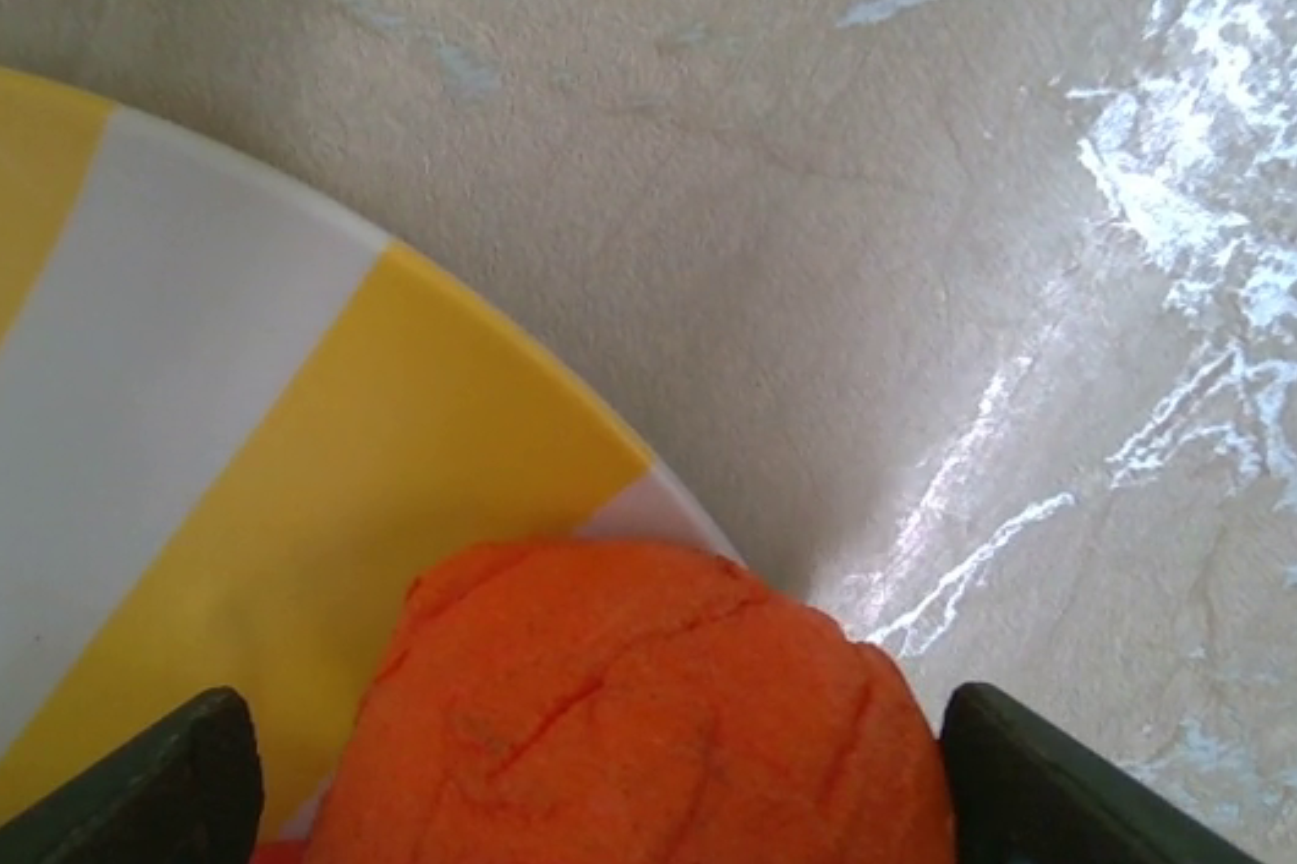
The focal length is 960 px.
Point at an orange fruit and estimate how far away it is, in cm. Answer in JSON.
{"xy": [630, 789], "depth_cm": 7.0}
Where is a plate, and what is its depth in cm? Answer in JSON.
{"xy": [104, 434], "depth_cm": 10.9}
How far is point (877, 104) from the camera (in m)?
0.099
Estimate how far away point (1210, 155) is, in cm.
9.9
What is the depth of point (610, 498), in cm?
10.4
